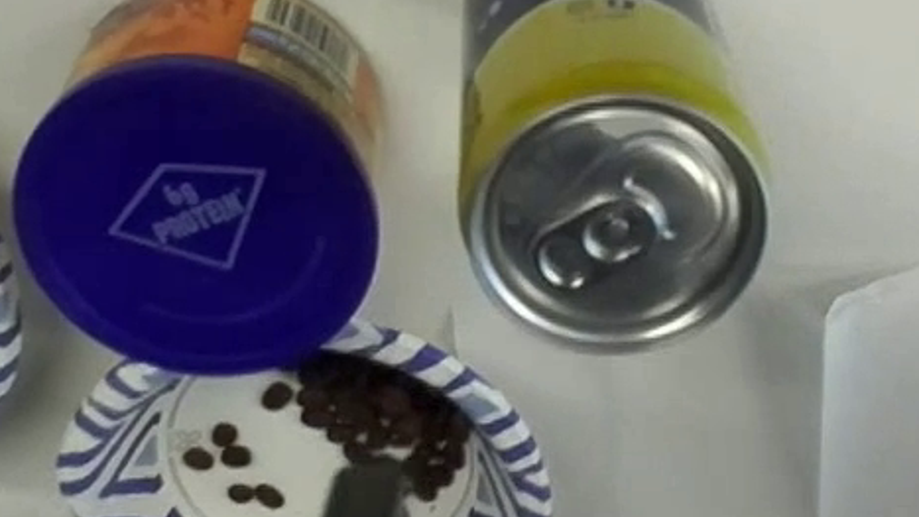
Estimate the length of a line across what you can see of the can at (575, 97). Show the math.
True size: about 5.0 cm
Edges: (463, 97), (735, 97)
Size in pixels = 735 - 463 = 272 px
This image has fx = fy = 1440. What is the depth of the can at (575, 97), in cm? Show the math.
Distance = focal length * true size / size in pixels = 1440 * 5.0 / 272 = 26.5 cm
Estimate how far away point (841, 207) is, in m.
0.422
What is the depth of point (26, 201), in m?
0.346
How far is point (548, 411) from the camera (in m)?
0.467
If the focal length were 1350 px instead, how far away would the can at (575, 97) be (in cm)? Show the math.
Distance = focal length * true size / size in pixels = 1350 * 5.0 / 272 = 24.8 cm
